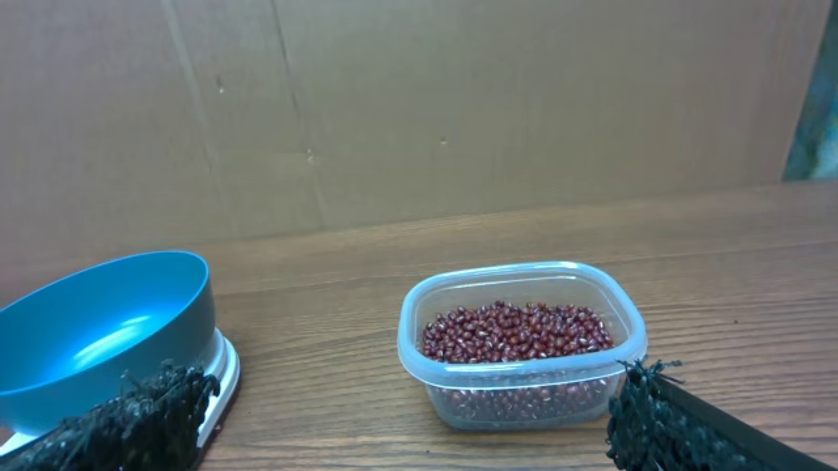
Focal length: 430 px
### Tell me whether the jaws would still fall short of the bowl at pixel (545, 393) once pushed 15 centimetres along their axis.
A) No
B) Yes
A)

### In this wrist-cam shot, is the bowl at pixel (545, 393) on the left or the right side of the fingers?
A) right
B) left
A)

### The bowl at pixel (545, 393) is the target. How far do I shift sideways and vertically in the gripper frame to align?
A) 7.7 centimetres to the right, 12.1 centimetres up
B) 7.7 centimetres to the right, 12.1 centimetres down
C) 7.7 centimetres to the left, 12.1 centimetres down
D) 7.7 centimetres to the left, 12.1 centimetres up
B)

